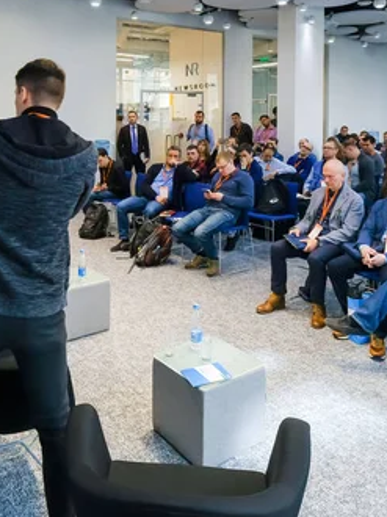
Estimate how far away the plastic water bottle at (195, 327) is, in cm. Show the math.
Opposite edges: (196, 303), (196, 351)
Actual span ≈ 24.5 cm
Span in pixels = 351 − 303 = 48 px
Focal length ≈ 560 px
Distance from the camera = focal length × actual span ÷ span in pixels = 560 × 24.5 ÷ 48 = 285.8 cm
